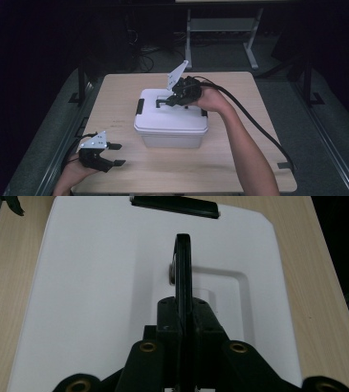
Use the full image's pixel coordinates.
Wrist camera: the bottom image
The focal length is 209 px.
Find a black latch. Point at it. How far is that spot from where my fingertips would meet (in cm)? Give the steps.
Where the fingertips would meet: pixel (176, 310), depth ≈ 11.2 cm
Black latch: pixel (175, 203), depth ≈ 15.1 cm
Ahead = object depth - fingertip depth = 15.1 - 11.2 = 3.9 cm
Right of the fingertips ≈ 0.2 cm
Down from the fingertips ≈ -7.6 cm
Distance = sqrt(ahead^2 + right^2 + down^2) = sqrt(3.9^2 + 0.2^2 + (-7.6)^2) = 8.5 cm
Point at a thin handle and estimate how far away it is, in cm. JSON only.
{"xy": [182, 270], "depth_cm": 9.9}
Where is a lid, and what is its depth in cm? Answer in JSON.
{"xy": [91, 302], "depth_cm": 10.9}
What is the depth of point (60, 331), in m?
0.098
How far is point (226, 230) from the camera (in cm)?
15.5
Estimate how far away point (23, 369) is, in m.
0.090
